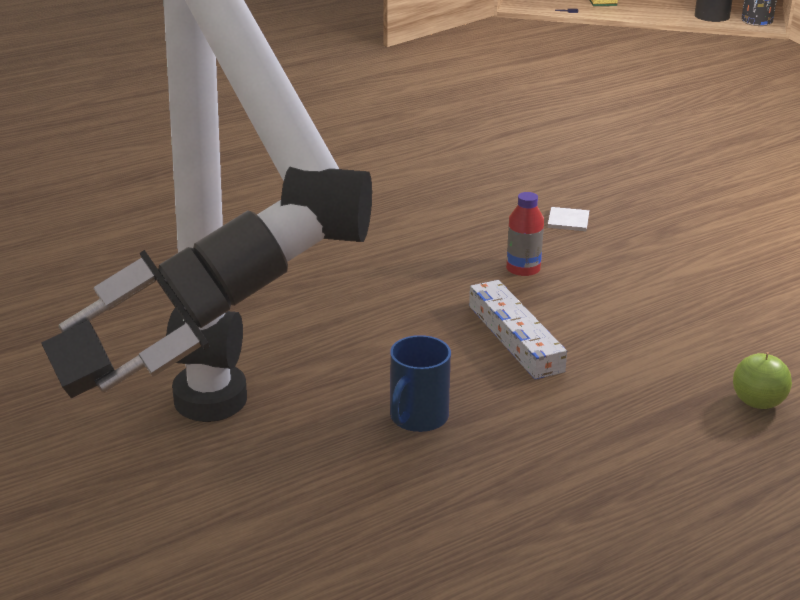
What's the camera depth reading for the spot at pixel 580,234? Roughly is fine. 2.0 m
What is the depth value of the box at 518,329? Roughly is fine. 1.7 m
The tile at 568,219 — depth? Roughly is fine. 2.0 m
Not the pixel distance, the real one: how far is the block at 77,358 from the mug at 419,386? Roughly is fine. 0.5 m
Looking at this photo, what's the depth of the block at 77,358? Roughly is fine. 1.1 m
How far off is the spot at pixel 242,78 from the box at 518,329? Roughly is fine. 0.6 m
Let me know the depth of the mug at 419,386. Roughly is fine. 1.5 m
